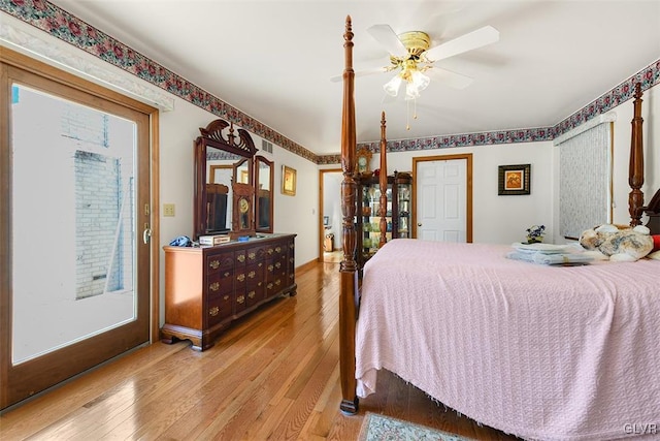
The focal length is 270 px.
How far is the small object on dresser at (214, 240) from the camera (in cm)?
239.6
